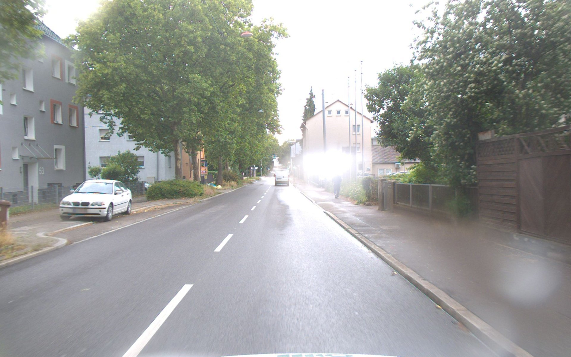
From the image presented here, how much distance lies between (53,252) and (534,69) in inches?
420

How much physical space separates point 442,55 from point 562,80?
2.42 metres

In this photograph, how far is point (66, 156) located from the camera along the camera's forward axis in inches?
1276

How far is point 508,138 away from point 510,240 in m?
1.91

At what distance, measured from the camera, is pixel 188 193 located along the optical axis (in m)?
29.0

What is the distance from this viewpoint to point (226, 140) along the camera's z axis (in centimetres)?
4751

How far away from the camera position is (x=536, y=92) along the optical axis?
9.40 meters

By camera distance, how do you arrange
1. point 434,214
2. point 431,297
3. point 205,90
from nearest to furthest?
point 431,297, point 434,214, point 205,90

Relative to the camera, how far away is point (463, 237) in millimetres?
10589

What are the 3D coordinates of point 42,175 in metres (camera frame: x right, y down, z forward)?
(-14.97, -0.02, 28.97)

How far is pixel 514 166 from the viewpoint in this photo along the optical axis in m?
9.21

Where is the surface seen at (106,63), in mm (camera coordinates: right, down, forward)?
(-10466, -6085, 27434)

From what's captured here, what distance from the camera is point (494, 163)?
33.2 feet

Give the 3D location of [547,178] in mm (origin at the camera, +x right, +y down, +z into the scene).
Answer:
(4336, 50, 8101)

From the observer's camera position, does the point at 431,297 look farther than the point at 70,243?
No

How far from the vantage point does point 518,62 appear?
984cm

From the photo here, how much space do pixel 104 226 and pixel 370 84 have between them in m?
9.61

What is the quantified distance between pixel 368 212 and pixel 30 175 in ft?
68.5

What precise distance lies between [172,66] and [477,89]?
20350mm

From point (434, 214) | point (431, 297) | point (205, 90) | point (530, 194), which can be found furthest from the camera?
point (205, 90)

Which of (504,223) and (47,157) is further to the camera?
(47,157)

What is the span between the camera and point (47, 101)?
2990cm

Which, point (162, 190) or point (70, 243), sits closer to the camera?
point (70, 243)
